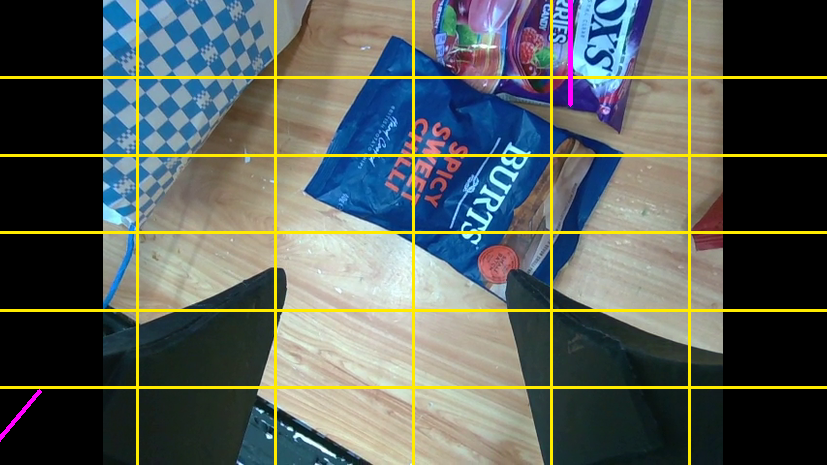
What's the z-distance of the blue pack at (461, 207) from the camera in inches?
11.0
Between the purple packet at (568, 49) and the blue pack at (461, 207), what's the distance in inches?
4.9
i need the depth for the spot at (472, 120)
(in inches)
10.3
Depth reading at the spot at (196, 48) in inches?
10.0
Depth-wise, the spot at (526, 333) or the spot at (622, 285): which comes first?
spot at (526, 333)
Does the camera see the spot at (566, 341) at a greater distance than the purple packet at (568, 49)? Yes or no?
no
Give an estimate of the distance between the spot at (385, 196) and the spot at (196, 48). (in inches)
6.4
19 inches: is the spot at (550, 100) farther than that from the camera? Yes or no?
no
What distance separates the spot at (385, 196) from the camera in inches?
11.1
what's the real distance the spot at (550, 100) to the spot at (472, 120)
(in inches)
2.3
